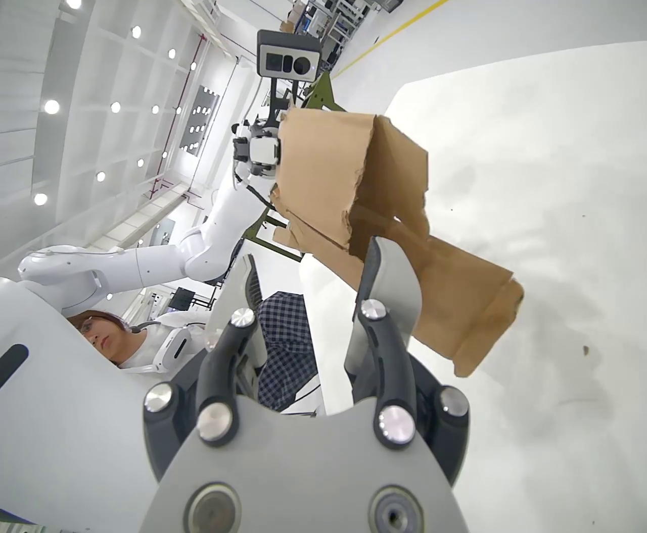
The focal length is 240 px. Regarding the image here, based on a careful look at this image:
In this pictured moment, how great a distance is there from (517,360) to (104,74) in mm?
5778

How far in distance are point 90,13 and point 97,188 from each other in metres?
2.839

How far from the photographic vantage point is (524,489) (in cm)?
15.3

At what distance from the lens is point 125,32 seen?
138.64 inches

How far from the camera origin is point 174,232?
5.577 meters

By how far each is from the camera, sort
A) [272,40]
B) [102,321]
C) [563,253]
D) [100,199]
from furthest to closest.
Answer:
[100,199], [102,321], [272,40], [563,253]

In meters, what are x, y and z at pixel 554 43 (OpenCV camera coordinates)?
(1.017, -0.891, 0.855)

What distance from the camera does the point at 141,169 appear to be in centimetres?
543.3

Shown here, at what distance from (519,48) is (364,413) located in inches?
67.44

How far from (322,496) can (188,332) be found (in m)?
0.973

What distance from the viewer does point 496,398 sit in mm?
197

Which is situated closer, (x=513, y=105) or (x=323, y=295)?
(x=513, y=105)

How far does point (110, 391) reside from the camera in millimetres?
335

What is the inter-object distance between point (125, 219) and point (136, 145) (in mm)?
1673

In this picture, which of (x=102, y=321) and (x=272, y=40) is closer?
(x=272, y=40)

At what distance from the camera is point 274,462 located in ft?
0.166

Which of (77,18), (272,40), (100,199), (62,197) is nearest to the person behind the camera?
(272,40)

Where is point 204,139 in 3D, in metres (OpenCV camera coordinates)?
(-2.728, -2.855, 5.862)

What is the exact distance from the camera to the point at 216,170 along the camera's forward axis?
19.677 ft

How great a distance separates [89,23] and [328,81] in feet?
15.289

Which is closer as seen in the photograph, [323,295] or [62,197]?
[323,295]

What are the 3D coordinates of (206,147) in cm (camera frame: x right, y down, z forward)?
(-268.6, -266.2, 586.4)

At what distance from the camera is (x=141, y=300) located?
15.321ft
